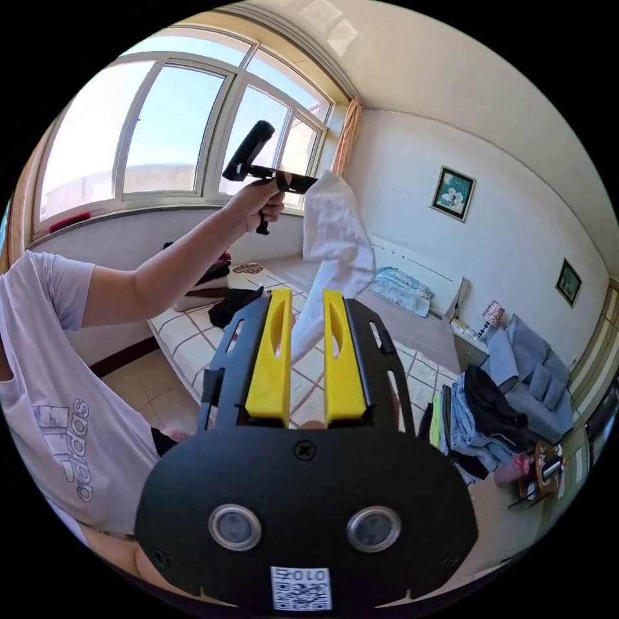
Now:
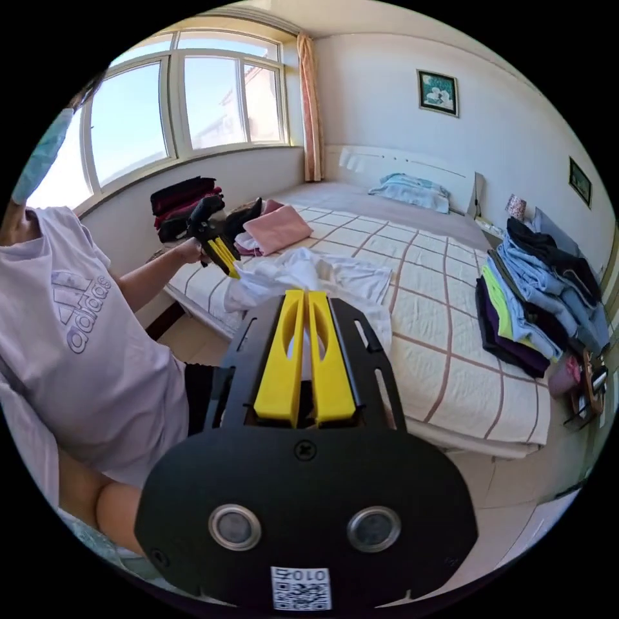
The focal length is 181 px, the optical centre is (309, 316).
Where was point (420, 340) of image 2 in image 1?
hidden
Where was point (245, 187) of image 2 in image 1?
[252, 248]
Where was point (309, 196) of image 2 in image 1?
[306, 275]
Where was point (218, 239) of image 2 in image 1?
moved
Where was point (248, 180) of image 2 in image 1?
[257, 242]
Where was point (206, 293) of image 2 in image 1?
[193, 368]
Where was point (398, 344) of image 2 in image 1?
hidden
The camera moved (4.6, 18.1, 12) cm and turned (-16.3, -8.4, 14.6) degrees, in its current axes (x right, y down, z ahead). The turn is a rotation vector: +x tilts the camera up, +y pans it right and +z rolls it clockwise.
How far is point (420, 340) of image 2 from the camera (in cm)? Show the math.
In image 1: hidden, so can't triangulate
Depth by eye: about 36.9 cm
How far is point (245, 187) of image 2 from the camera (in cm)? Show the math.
In image 1: (252, 248)
Lens distortion: too large to triangulate
Depth by eye: about 122.7 cm
